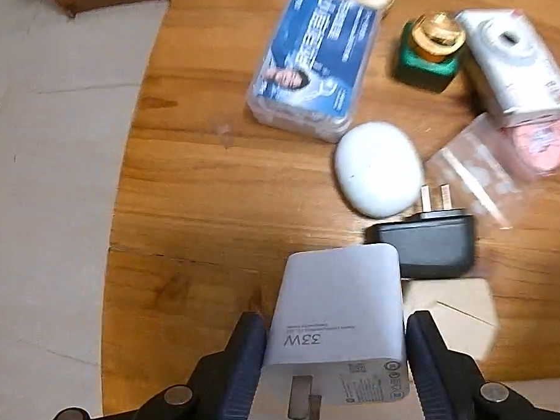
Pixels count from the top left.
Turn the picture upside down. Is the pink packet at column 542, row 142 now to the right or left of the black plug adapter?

left

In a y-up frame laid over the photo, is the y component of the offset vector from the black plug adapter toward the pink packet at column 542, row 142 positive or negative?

positive

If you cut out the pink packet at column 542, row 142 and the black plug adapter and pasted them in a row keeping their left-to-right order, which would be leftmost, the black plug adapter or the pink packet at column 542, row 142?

the black plug adapter

